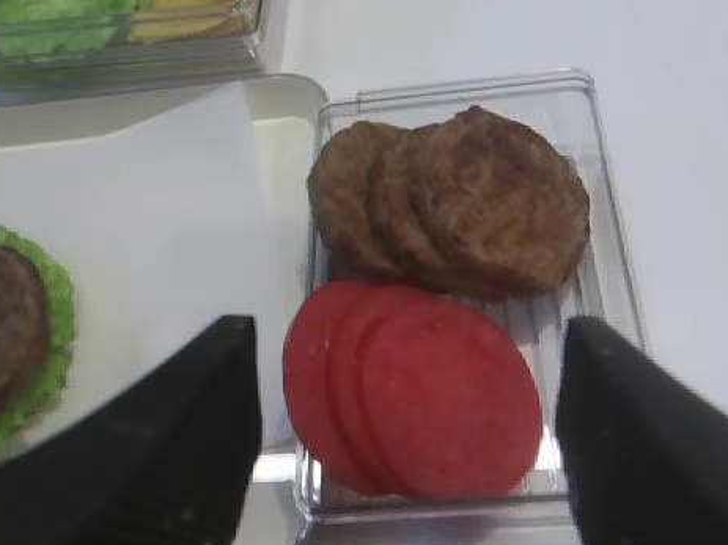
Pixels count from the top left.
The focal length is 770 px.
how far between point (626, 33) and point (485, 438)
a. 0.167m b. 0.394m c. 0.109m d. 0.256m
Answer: d. 0.256m
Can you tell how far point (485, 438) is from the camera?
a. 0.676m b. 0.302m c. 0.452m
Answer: b. 0.302m
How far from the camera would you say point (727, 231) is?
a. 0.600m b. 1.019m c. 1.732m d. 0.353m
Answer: d. 0.353m
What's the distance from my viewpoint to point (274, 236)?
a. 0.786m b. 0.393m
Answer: b. 0.393m
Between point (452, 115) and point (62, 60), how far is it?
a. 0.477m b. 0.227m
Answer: b. 0.227m
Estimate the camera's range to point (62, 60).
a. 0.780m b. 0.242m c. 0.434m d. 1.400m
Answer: c. 0.434m
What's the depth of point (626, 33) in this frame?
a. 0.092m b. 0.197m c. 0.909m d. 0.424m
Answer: d. 0.424m
